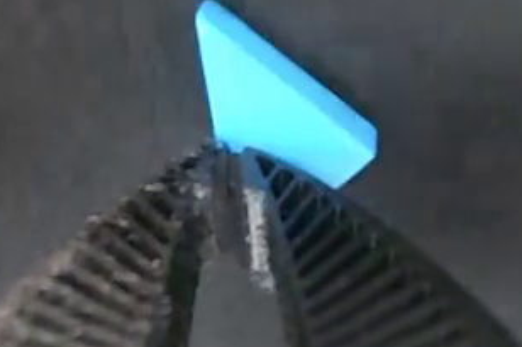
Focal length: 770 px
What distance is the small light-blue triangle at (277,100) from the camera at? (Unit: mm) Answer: ~119 millimeters
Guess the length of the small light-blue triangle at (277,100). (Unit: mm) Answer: ~32 millimeters
